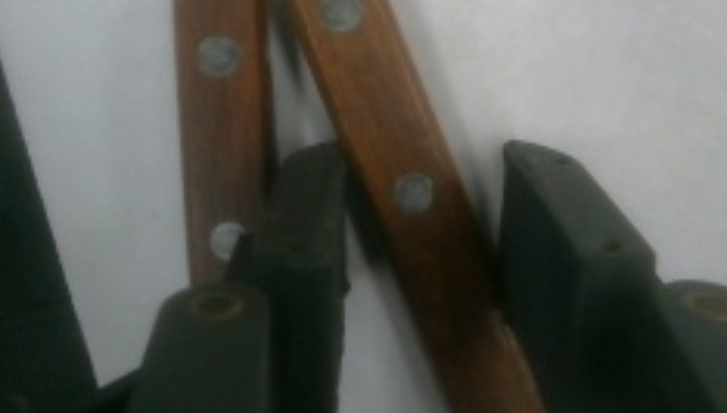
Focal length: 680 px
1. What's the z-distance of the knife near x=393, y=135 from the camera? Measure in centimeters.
9.7 centimeters
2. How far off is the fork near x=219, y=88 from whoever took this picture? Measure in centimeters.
10.1 centimeters
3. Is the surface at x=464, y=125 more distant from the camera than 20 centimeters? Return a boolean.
False
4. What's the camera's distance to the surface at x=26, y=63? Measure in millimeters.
106 millimeters
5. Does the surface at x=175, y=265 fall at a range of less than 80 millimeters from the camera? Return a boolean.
False
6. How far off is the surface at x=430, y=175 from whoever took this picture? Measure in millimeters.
97 millimeters
